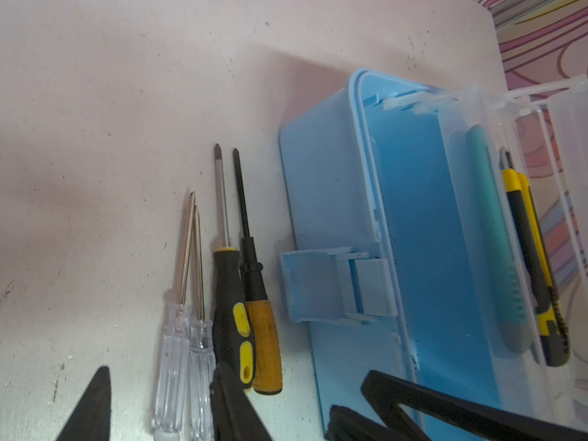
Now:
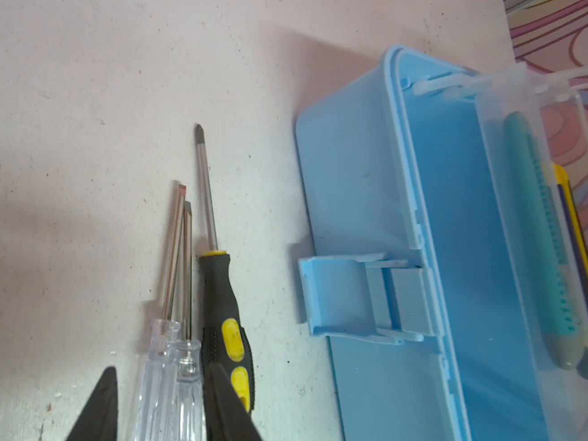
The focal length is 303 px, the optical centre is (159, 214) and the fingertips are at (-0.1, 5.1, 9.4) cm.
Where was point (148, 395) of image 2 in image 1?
[167, 365]
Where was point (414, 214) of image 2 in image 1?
[373, 212]
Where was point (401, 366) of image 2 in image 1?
[364, 345]
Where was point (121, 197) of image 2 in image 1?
[125, 197]
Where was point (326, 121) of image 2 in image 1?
[304, 133]
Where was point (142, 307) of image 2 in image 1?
[162, 295]
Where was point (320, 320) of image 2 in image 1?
[297, 307]
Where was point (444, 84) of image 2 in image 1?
[410, 100]
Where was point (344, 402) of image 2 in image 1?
[321, 382]
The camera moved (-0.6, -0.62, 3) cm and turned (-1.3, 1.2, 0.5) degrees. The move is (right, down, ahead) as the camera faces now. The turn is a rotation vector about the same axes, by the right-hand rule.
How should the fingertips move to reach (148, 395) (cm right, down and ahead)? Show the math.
Same point in image 1: (167, 365)
Lens distortion: small
Corrected for the turn = (167, 365) rotated by (1.3, -1.2, -0.5) degrees = (162, 356)
Parallax in y = 356 - 395 = -39 px
Pixels from centre = 356 - 214 = 142 px
Depth = (focal length * move down - pixels from centre * move ahead) / parallax = (303 * (-0.62) - 142 * 3) / (-39) = (-187.86 - 426) / (-39) = -613.86 / (-39) = 15.7 cm
Right of the camera ≈ -0.6 cm
Down from the camera ≈ 8.8 cm
From the fingertips = (right, down, depth) - fingertips = (-0.6, 8.8, 15.7) - (-0.1, 5.1, 9.4) = (-0.5, 3.7, 6.3) cm
Between the fingers? no
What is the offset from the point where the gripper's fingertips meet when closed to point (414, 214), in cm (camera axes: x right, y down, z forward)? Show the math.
Same point in image 1: (373, 212)
Lens distortion: small
Corrected for the turn = (373, 212) rotated by (1.3, -1.2, -0.5) degrees = (364, 203)
Parallax in x = 364 - 414 = -50 px
Pixels from centre = 364 - 159 = 205 px
Depth = (focal length * move right - pixels from centre * move ahead) / parallax = (303 * (-0.6) - 205 * 3) / (-50) = (-181.8 - 615) / (-50) = -796.8 / (-50) = 15.9 cm
Right of the camera = (x - centre x) * depth / focal length = (414 - 159) * 15.9 / 303 = 13.4 cm
Down from the camera = (y - centre y) * depth / focal length = (214 - 214) * 15.9 / 303 = 0.0 cm
From the fingertips = (right, down, depth) - fingertips = (13.4, 0.0, 15.9) - (-0.1, 5.1, 9.4) = (13.5, -5.1, 6.5) cm
Between the fingers? no
